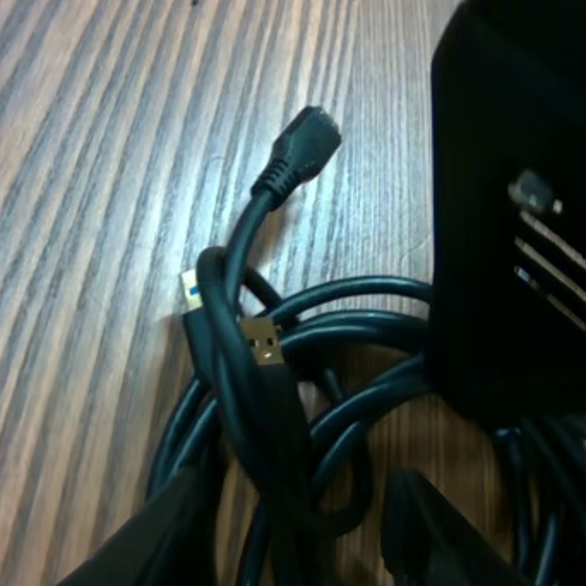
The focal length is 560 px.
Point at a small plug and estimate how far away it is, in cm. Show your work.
Position in the image: (310, 139)
Edges: (274, 141), (316, 174)
Apparent span = √((316 − 274)² + (174 − 141)²) = 53 px
Physical span ≈ 1.5 cm
Distance = focal length × physical span ÷ apparent span = 560 × 1.5 ÷ 53 = 15.8 cm
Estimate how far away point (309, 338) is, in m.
0.148
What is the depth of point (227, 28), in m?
0.205
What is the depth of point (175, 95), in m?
0.186
